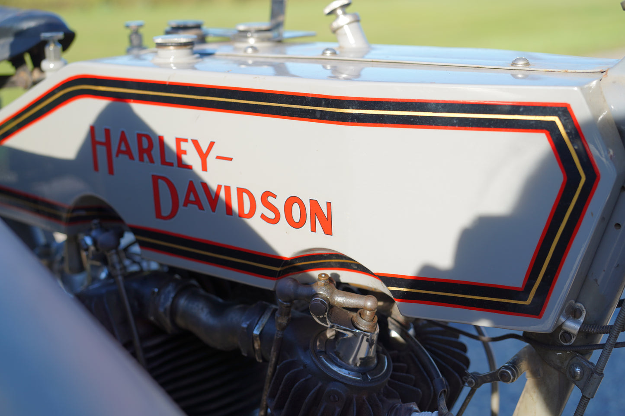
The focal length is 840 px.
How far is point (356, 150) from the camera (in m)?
0.646
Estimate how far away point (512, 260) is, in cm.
62.4
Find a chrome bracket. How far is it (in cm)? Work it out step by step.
Location: (583, 375)
Endpoints: (571, 358), (596, 392)
Size in the image = √((596 − 571)² + (392 − 358)²) = 42 px
Physical size ≈ 3.2 cm
Distance = focal length × physical size / size in the image = 840 × 3.2 / 42 = 64.0 cm
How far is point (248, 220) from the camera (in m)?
0.710
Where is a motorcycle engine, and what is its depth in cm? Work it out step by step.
Location: (262, 338)
Endpoints: (53, 269), (459, 388)
Size in the image = √((459 − 53)² + (388 − 269)²) = 423 px
Physical size ≈ 38.4 cm
Distance = focal length × physical size / size in the image = 840 × 38.4 / 423 = 76.3 cm
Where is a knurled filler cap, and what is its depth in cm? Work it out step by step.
Location: (175, 49)
Endpoints: (156, 50), (198, 55)
Size in the image = √((198 − 156)² + (55 − 50)²) = 42 px
Physical size ≈ 3.9 cm
Distance = focal length × physical size / size in the image = 840 × 3.9 / 42 = 78.0 cm
